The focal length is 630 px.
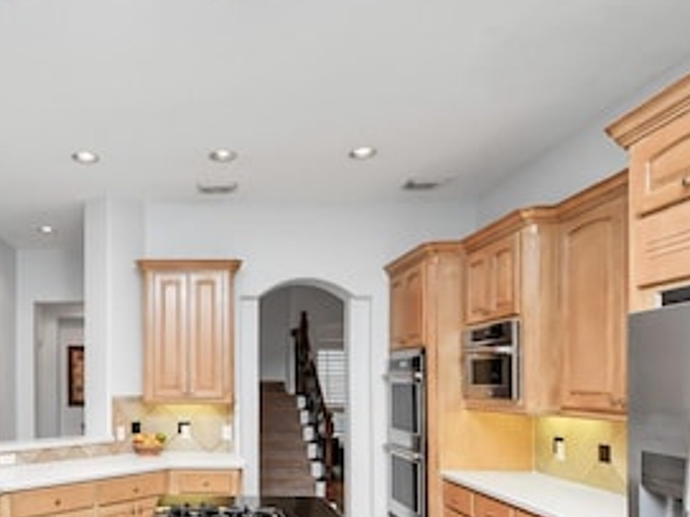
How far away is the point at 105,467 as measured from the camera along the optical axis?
12.6 ft

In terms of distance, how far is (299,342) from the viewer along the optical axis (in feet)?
29.1

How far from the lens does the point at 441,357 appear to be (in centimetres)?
440

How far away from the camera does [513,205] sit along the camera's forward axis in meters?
4.94

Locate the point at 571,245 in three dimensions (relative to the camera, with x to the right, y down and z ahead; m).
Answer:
(1.07, -0.02, 3.70)

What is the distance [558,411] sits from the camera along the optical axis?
11.8 ft

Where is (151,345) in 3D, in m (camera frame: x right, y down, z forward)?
(-1.44, 0.63, 4.49)

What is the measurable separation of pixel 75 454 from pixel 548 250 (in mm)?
3247

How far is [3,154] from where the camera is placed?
3660mm

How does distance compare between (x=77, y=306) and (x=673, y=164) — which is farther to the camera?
(x=77, y=306)

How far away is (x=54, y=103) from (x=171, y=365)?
7.01ft

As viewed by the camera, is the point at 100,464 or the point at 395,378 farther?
the point at 395,378

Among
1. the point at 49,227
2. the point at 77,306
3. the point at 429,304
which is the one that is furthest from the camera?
the point at 77,306

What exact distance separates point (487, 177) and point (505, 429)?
1.76m

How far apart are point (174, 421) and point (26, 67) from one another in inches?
116

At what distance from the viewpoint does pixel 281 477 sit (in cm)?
639

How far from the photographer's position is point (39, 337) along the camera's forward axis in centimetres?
658

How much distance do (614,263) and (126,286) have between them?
313 centimetres

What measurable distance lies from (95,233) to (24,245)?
2.17m

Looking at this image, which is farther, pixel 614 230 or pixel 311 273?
pixel 311 273

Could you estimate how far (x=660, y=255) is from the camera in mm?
2520

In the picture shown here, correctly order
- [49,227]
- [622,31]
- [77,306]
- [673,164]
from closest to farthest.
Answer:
[673,164] < [622,31] < [49,227] < [77,306]

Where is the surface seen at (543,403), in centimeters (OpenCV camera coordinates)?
(98, 79, 364)
